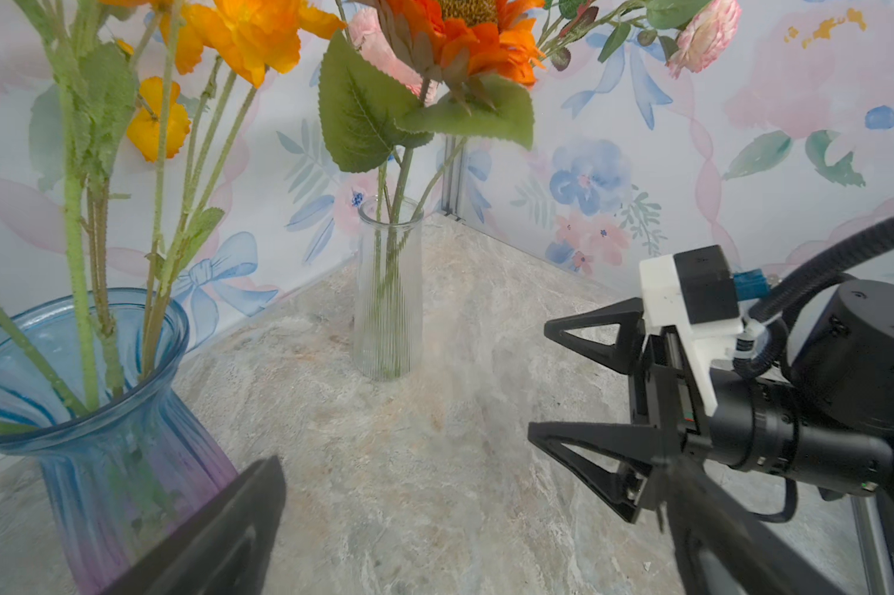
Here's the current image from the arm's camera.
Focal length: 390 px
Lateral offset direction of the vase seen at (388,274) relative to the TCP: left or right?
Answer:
That's left.
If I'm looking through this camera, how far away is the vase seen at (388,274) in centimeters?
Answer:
It's about 43.2 cm away.
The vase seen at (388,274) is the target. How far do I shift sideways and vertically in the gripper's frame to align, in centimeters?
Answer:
Shift 8.6 cm left and 12.6 cm down.
